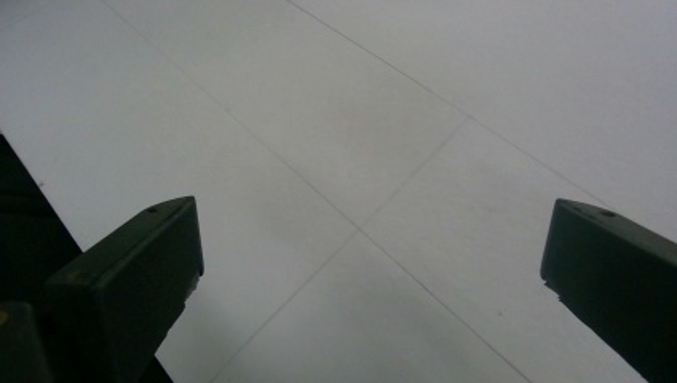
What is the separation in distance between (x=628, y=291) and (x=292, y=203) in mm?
144

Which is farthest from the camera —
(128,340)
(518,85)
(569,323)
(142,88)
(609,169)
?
(142,88)

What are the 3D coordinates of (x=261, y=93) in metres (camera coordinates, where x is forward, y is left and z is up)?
(0.219, 0.048, 0.062)

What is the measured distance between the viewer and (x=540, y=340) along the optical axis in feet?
0.494

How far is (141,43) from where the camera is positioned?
24.6 cm

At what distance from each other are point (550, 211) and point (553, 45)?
0.375 ft

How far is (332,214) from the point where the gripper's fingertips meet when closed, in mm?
71

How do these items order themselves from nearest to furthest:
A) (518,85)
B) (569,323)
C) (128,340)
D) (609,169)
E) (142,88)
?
1. (128,340)
2. (569,323)
3. (609,169)
4. (518,85)
5. (142,88)

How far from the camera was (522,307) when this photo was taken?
0.514 feet

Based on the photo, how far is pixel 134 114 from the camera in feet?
0.720

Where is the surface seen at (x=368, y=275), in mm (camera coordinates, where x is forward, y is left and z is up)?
(168, -15, -41)

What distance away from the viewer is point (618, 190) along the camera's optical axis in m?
0.175

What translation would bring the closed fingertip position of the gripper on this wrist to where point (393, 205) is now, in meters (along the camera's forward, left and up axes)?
(0.069, -0.020, -0.001)

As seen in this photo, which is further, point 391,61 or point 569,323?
point 391,61

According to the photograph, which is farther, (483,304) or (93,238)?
(93,238)

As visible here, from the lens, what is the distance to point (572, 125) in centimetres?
19.2

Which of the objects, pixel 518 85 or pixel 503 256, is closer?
pixel 503 256

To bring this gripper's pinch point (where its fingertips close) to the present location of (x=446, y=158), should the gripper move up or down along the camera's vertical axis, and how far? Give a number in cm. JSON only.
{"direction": "up", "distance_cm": 2.4}

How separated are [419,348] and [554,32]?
21.1 cm

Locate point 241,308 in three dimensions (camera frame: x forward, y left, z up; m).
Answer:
(0.166, 0.046, -0.057)

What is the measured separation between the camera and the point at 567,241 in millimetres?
82

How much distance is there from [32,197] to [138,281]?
7.79 inches

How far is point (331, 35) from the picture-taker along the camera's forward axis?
23.5 cm

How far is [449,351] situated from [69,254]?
20.0 centimetres

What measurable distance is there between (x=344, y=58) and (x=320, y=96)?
0.111 ft

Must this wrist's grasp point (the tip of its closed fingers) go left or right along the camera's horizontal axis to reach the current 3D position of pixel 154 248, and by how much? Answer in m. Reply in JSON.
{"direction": "left", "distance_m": 0.047}

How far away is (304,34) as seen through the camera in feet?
0.778
